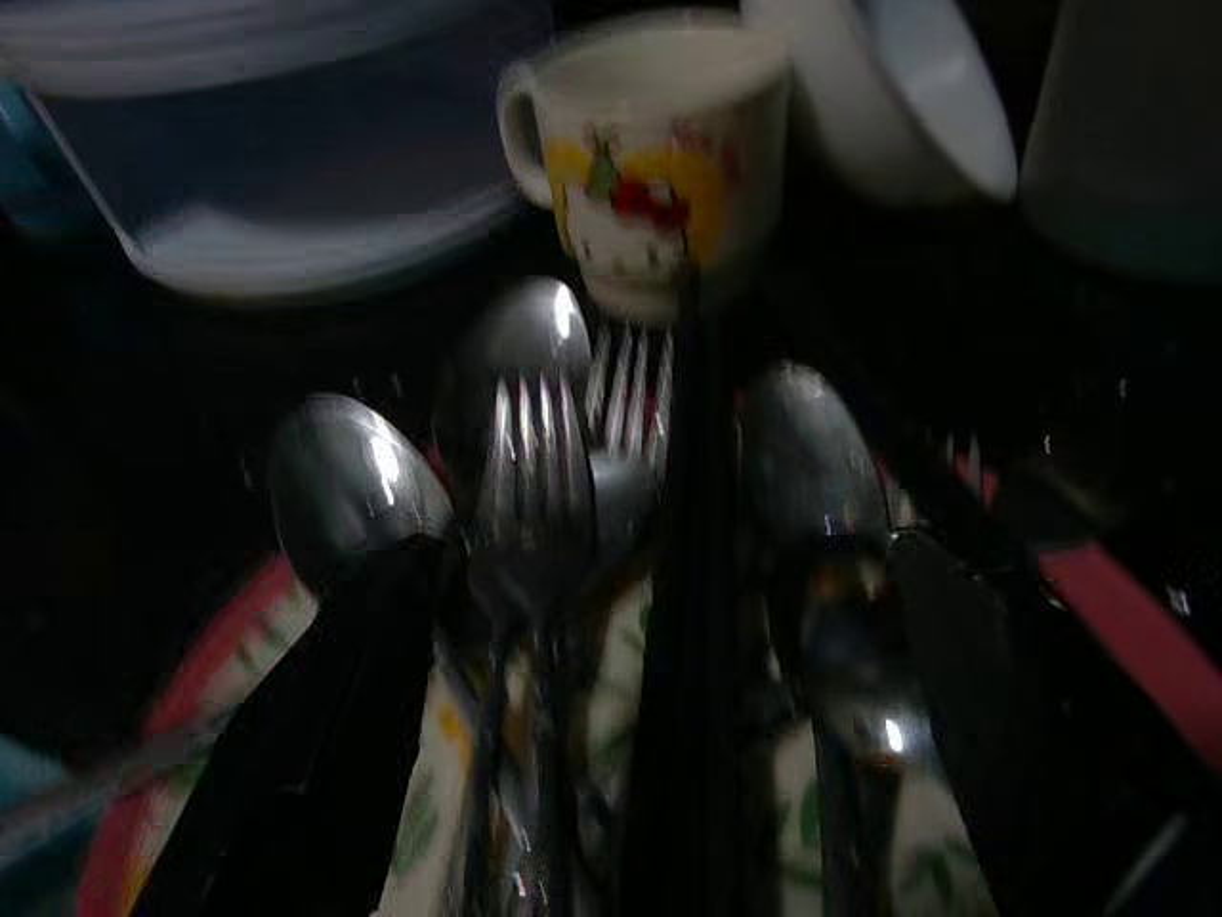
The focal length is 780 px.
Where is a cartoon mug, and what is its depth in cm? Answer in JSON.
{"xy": [655, 125], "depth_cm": 22.8}
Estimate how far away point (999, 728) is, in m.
0.08
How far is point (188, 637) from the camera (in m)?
0.21
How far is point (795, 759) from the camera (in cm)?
14.4
